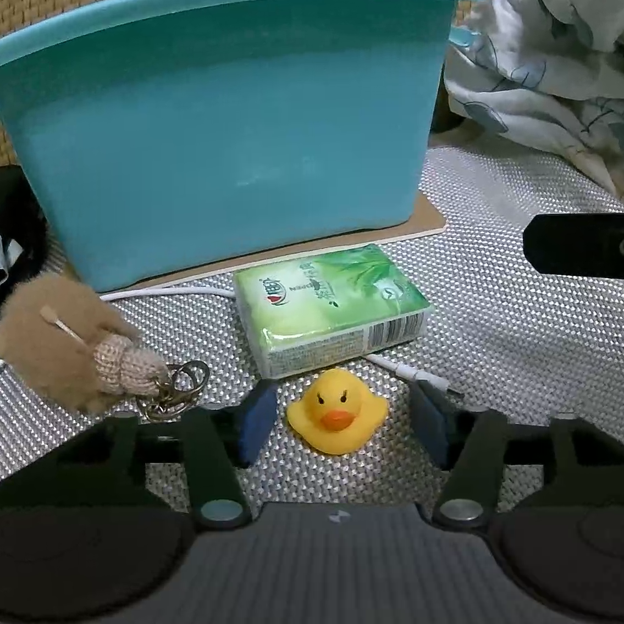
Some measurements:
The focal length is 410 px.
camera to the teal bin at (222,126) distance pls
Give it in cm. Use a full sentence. The teal bin at (222,126) is at a depth of 17.2 centimetres.
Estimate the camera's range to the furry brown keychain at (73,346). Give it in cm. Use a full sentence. Seen from the camera, the furry brown keychain at (73,346) lies at a depth of 13.4 centimetres.
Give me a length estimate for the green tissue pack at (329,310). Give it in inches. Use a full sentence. Taking its longest dimension, the green tissue pack at (329,310) measures about 3.0 inches.
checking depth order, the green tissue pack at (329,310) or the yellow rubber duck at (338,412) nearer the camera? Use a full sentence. Between the green tissue pack at (329,310) and the yellow rubber duck at (338,412), the one closer to the camera is the yellow rubber duck.
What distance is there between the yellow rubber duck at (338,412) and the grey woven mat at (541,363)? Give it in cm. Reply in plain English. Straight-line distance, the yellow rubber duck at (338,412) to the grey woven mat at (541,363): 10.1 centimetres.
